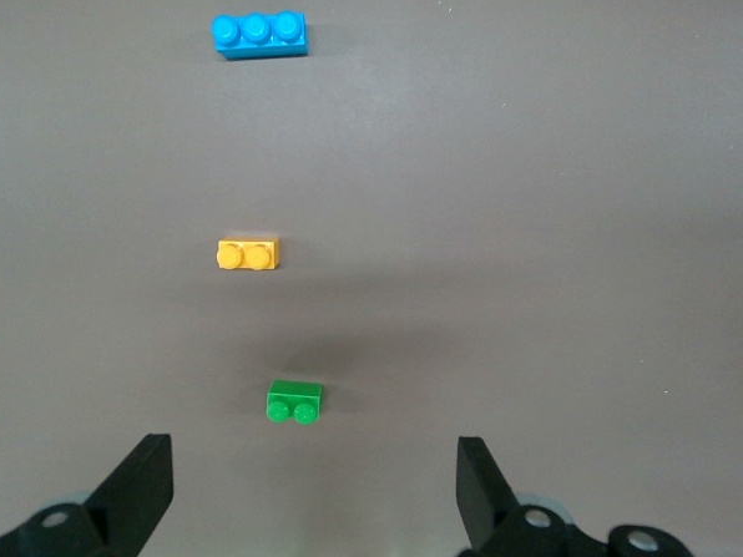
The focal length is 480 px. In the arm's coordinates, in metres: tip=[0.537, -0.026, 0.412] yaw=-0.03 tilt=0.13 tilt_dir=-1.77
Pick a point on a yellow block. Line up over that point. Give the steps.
Yellow block: pixel (249, 253)
Going straight down, the gripper lands at: (347, 238)
Error right in the picture ≈ -0.107 m
Error up in the picture ≈ -0.007 m
Picture right, in the arm's axes = (cos(yaw), sin(yaw)) = (cos(-0.03), sin(-0.03)) = (1.000, -0.030)
Picture up, in the arm's axes = (-sin(yaw), cos(yaw)) = (0.030, 1.000)
Move = error right × picture right + error up × picture up = -0.107 × (1.000, -0.030) + (-0.007) × (0.030, 1.000) = (-0.107, -0.004) m
Target = tip + move = (0.537, -0.026) + (-0.107, -0.004) = (0.430, -0.030) m
Distance to move = √((-0.107)² + (-0.004)²) = 0.107 m
Lined up to begin with (within 0.02 m)? 0.107 ≥ 0.02, so no
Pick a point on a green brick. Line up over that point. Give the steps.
Green brick: pixel (296, 401)
Going straight down, the gripper lands at: (347, 238)
Error right in the picture ≈ -0.062 m
Error up in the picture ≈ -0.186 m
Picture right, in the arm's axes = (cos(yaw), sin(yaw)) = (cos(-0.03), sin(-0.03)) = (1.000, -0.030)
Picture up, in the arm's axes = (-sin(yaw), cos(yaw)) = (0.030, 1.000)
Move = error right × picture right + error up × picture up = -0.062 × (1.000, -0.030) + (-0.186) × (0.030, 1.000) = (-0.068, -0.184) m
Target = tip + move = (0.537, -0.026) + (-0.068, -0.184) = (0.469, -0.210) m
Distance to move = √((-0.068)² + (-0.184)²) = 0.196 m
Lined up to begin with (within 0.02 m)? 0.196 ≥ 0.02, so no
